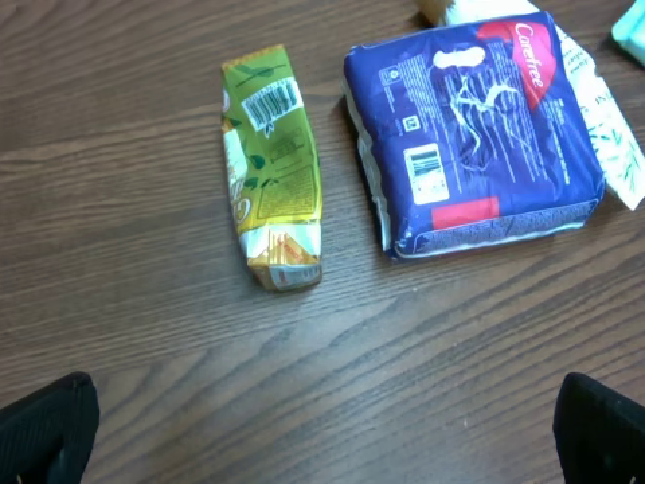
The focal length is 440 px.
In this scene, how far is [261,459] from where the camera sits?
0.802ft

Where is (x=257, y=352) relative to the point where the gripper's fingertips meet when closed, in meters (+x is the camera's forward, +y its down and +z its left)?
(0.166, 0.032, 0.037)

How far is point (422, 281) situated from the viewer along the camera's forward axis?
279 millimetres

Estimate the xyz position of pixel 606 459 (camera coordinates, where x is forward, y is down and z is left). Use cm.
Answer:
(7.2, 3.6, -4.7)

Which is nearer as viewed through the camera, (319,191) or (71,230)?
(319,191)

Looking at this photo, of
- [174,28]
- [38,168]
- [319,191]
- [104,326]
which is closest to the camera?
[319,191]

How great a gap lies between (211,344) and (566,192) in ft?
0.719

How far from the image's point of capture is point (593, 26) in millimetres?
349

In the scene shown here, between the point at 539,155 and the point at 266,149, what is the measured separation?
0.152 meters

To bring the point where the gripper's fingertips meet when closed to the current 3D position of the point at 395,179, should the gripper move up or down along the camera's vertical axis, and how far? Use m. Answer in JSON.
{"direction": "up", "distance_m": 0.069}

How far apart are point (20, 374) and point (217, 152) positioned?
0.179 metres

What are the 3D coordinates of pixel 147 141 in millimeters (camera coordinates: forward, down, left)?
(296, -68, 120)

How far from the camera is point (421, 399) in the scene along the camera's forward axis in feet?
0.849

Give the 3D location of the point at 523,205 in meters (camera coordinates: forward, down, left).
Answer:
(0.238, -0.020, -0.110)

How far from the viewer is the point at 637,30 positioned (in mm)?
326

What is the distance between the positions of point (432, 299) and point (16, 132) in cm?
29.9

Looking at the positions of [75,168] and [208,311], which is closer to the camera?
[208,311]

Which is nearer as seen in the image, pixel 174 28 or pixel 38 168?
pixel 38 168

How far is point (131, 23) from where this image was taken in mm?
324

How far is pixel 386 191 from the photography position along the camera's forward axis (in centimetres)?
24.9

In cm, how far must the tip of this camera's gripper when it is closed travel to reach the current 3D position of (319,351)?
17.1

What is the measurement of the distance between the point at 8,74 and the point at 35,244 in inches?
5.21

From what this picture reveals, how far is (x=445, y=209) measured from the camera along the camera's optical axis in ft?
0.776

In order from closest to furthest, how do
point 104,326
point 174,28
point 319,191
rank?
point 319,191, point 104,326, point 174,28

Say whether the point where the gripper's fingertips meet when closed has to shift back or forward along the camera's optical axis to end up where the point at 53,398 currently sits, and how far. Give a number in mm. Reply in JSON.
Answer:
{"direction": "back", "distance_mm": 18}

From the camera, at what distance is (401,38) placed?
259 millimetres

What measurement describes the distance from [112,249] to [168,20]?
181 millimetres
